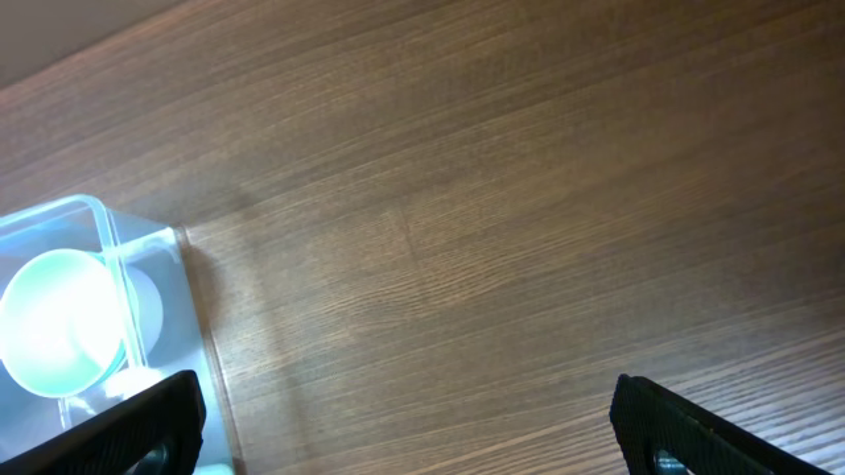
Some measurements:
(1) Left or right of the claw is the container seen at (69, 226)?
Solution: left
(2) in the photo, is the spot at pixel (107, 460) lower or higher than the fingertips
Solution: lower
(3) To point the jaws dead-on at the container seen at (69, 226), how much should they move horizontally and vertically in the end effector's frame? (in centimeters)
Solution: left by 28.7 cm, then down by 6.6 cm
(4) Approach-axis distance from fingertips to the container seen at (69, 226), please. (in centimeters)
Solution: 24.4 cm
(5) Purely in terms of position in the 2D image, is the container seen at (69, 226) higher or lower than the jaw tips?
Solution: higher
